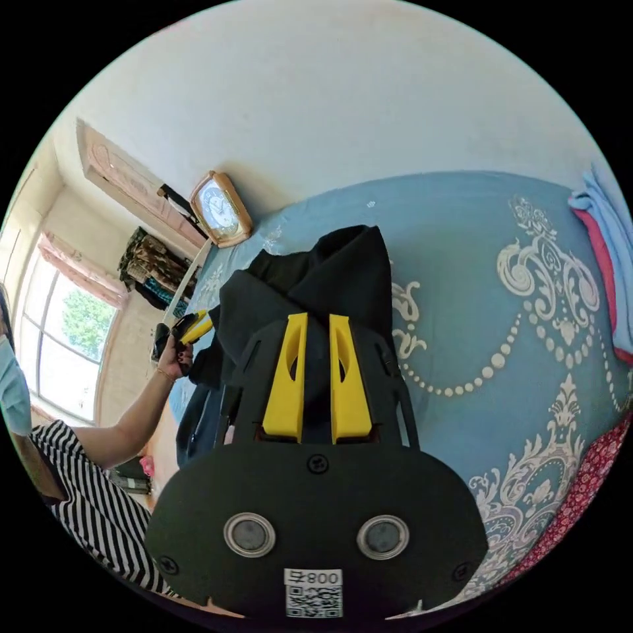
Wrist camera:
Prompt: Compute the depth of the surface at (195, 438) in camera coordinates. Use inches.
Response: The camera is separated from the surface at (195, 438) by 14.3 in.

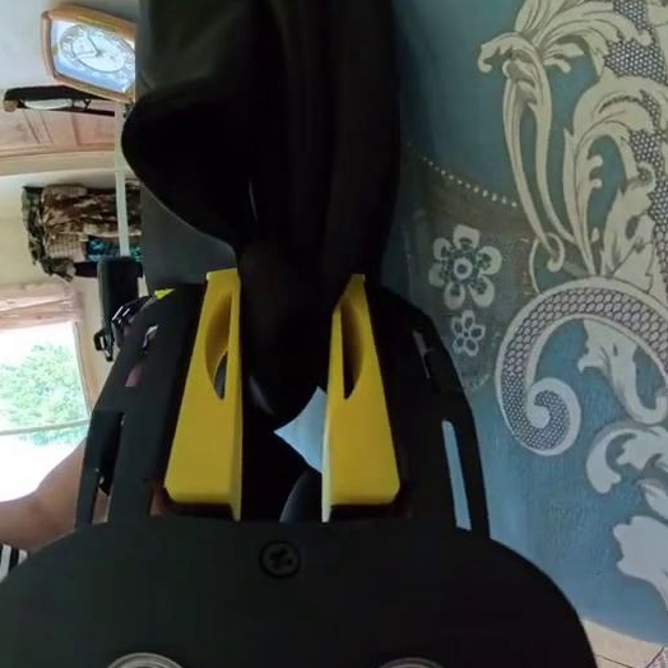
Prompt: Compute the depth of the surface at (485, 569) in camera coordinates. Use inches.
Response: The camera is separated from the surface at (485, 569) by 2.0 in.

